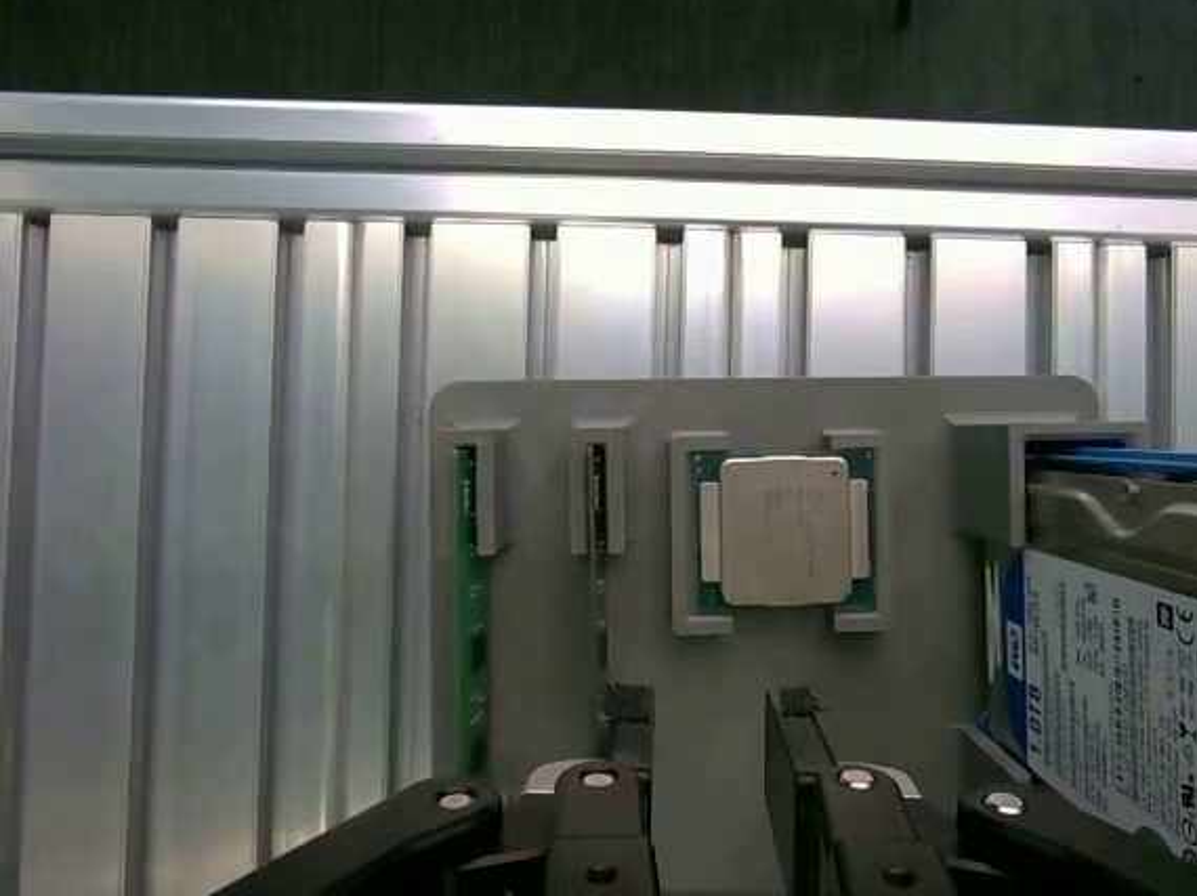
sensor-to-square silver processor distance (mm):
239
the square silver processor width across (mm):
37
